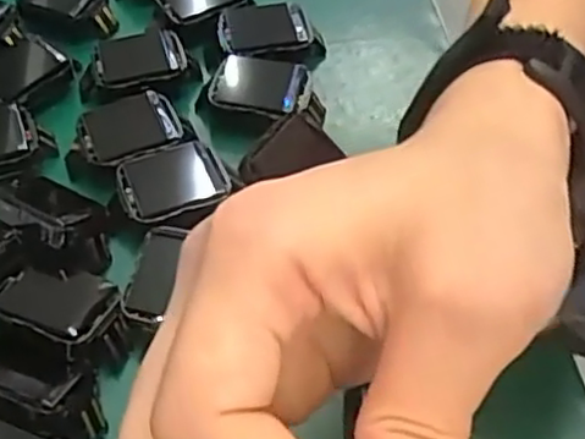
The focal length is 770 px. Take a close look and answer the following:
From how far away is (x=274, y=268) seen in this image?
0.15m

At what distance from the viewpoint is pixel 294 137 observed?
0.30 metres

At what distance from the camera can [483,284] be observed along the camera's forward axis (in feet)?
0.48

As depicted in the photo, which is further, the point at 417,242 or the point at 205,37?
the point at 205,37

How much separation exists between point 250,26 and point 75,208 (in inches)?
5.13

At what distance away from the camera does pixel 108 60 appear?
331 mm

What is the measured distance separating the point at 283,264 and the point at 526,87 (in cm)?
9.8

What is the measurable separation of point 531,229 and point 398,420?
47mm

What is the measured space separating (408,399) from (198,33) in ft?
0.81

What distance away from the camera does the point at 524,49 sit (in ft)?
0.72

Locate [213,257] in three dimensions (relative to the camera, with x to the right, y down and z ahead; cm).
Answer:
(-1.6, 0.7, 14.8)

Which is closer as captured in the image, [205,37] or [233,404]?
[233,404]

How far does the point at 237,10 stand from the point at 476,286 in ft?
0.80

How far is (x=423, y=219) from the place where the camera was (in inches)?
6.00

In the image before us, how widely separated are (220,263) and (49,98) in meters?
0.21

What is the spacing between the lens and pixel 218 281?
146 millimetres

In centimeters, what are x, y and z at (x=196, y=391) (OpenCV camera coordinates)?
(-1.8, 3.1, 14.0)

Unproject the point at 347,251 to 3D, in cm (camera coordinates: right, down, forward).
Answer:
(1.0, 0.6, 15.1)

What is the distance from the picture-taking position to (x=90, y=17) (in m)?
0.35

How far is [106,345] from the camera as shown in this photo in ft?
0.83
